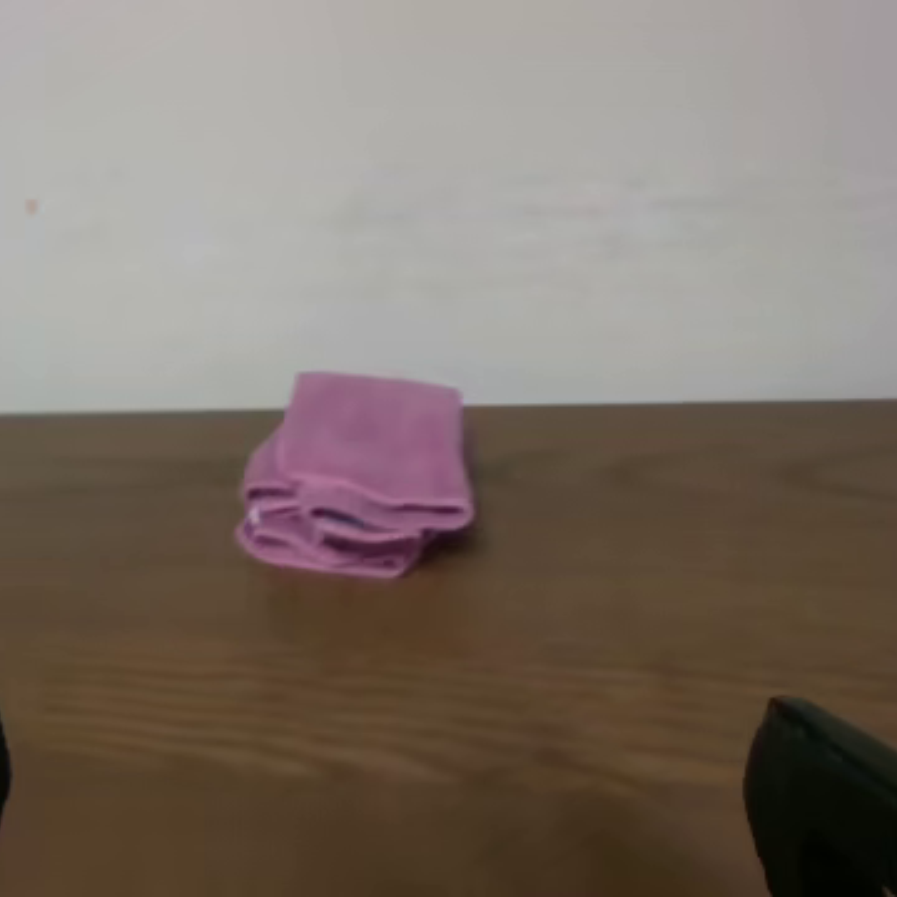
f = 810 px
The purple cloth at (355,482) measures 0.133 m across.
